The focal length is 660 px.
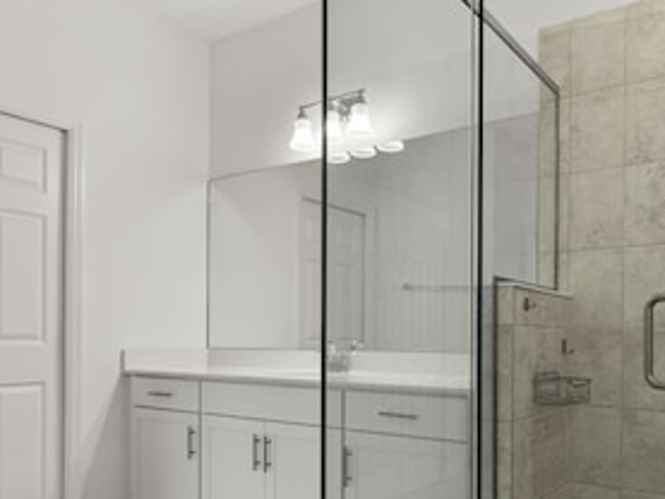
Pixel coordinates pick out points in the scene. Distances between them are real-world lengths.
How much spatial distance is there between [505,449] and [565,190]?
23.8 inches

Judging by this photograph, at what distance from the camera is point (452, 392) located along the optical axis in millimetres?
1160

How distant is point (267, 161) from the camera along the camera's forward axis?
3.46 m

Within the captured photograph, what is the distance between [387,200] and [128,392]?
7.61ft

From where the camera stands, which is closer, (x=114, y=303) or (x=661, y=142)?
(x=661, y=142)

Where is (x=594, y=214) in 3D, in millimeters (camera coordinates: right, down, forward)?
(601, -72, 1513)

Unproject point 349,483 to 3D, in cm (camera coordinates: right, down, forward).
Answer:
(3, 46, 123)

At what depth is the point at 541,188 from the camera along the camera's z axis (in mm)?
1400

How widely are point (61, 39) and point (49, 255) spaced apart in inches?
37.8

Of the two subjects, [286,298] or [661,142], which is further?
[286,298]

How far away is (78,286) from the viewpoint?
3.03 m

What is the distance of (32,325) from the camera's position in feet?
9.55

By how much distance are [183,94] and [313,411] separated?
2.01 metres

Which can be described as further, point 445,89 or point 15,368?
point 15,368

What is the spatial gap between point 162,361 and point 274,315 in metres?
0.63

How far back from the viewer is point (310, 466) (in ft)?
7.90

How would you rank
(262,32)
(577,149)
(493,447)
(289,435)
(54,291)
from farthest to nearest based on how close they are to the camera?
(262,32), (54,291), (289,435), (577,149), (493,447)

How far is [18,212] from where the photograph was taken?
2938 mm

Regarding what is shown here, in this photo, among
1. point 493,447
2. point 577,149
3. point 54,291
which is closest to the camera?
point 493,447

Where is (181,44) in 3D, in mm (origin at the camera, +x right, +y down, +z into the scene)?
(-787, -1043, 3693)

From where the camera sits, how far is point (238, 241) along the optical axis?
3.51m

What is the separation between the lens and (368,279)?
130 centimetres

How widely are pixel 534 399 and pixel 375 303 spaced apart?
39 cm
